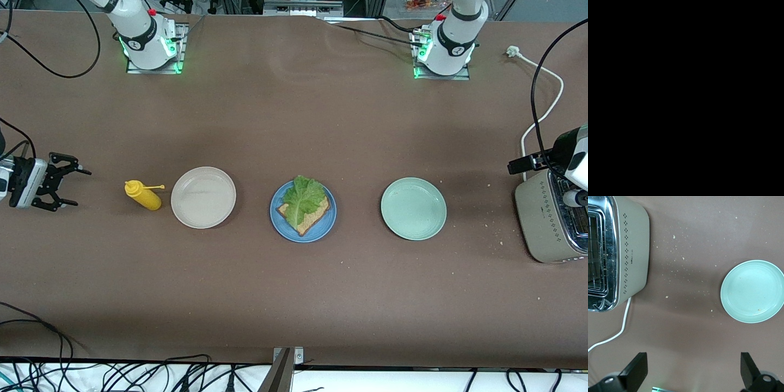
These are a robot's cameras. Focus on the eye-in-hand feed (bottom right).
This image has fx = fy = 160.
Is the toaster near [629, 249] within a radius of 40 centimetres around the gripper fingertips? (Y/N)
Y
